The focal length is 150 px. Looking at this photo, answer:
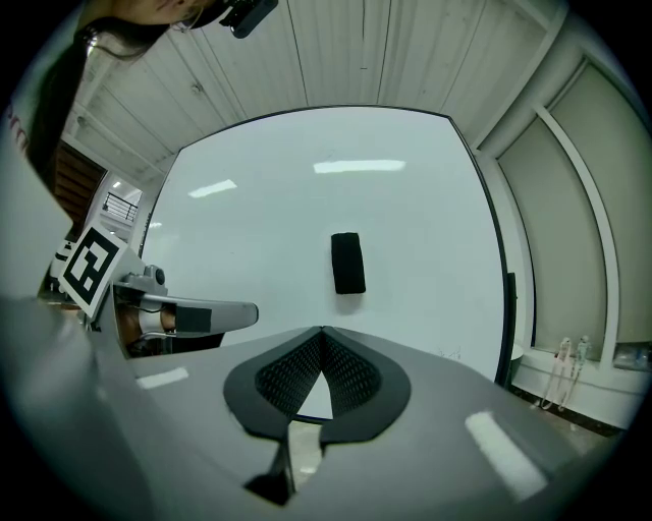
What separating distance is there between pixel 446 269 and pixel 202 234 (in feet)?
1.87

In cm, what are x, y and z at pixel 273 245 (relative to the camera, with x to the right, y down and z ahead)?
(-11.0, -2.8, 30.6)

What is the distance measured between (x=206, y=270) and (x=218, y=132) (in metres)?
0.50

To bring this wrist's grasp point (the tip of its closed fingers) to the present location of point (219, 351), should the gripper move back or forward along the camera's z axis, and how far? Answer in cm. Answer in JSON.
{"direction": "back", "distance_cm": 4.5}

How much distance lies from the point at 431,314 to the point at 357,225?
22.9 centimetres

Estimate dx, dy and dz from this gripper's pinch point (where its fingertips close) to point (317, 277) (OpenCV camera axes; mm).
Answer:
(-11, -19, 181)

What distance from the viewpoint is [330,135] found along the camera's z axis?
0.33 m

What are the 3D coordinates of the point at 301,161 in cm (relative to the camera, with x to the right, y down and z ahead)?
(-6.2, -23.5, 33.0)

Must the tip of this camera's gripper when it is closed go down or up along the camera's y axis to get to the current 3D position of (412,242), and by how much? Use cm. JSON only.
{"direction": "up", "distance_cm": 8.5}

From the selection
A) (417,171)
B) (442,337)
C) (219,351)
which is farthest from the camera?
(417,171)

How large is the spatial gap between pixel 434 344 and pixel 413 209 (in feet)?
0.91

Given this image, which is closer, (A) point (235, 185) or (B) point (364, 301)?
(B) point (364, 301)

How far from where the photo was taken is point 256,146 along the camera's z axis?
0.36m

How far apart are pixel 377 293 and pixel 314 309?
0.398 feet

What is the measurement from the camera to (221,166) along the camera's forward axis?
36.0 centimetres

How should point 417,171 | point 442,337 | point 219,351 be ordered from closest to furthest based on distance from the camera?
point 219,351 < point 442,337 < point 417,171

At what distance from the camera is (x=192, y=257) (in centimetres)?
32.5

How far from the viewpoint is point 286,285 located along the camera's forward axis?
291 millimetres

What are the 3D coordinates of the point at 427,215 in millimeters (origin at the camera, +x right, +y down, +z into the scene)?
(209, -92, 281)

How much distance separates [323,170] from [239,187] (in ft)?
0.70

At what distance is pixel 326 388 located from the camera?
24.9 cm

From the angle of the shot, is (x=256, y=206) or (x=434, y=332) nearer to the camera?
(x=434, y=332)

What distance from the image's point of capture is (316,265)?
291 mm

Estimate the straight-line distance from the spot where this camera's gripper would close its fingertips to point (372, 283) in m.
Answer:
0.19

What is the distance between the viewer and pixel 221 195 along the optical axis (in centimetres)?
34.2

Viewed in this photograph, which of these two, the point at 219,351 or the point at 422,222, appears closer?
the point at 219,351

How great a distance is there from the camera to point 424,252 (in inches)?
10.72
